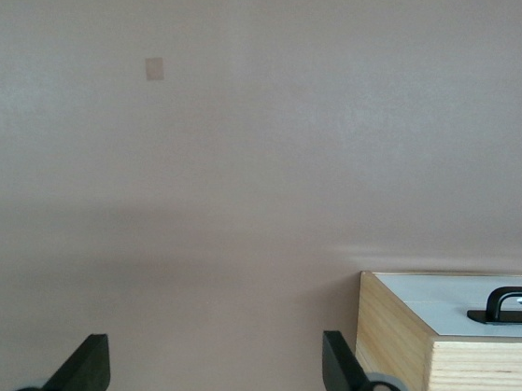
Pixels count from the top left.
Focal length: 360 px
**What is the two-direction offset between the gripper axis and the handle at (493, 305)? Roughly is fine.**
right: 28 centimeters, down: 7 centimeters

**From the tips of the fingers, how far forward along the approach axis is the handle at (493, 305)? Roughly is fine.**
21 centimeters

